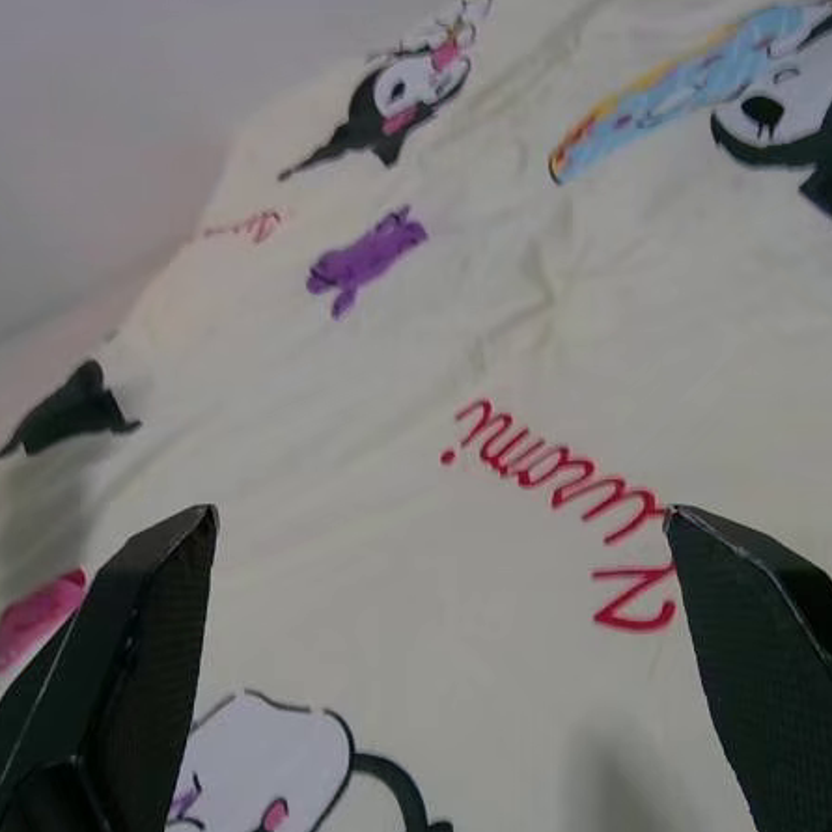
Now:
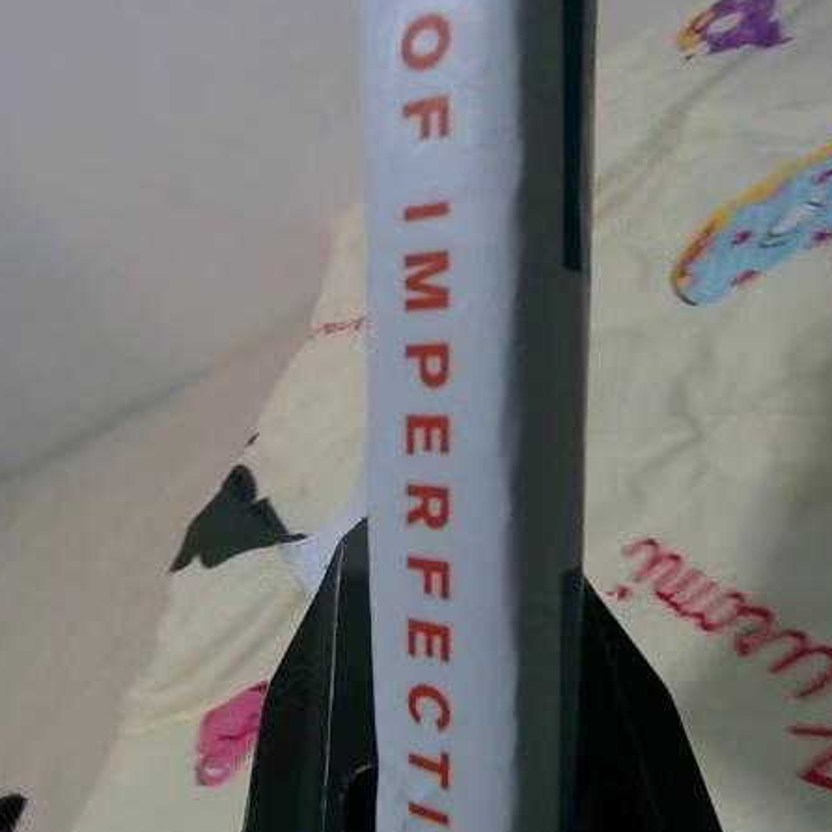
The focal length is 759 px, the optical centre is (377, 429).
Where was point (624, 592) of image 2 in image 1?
[449, 457]
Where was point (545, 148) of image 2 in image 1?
out of view
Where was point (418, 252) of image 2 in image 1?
moved
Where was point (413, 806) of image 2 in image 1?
out of view
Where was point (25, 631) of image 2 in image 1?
out of view
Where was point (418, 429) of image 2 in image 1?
moved
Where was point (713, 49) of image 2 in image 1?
out of view
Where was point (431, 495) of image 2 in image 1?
moved
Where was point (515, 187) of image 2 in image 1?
moved
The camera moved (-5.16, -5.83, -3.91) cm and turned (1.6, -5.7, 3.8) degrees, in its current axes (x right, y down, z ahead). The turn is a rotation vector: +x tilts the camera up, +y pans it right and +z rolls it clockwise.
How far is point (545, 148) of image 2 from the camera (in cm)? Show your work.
In image 1: out of view, so can't triangulate
Depth ≈ 5.6 cm
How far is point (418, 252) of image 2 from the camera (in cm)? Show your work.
In image 1: it moved, so can't triangulate
Depth ≈ 5.9 cm
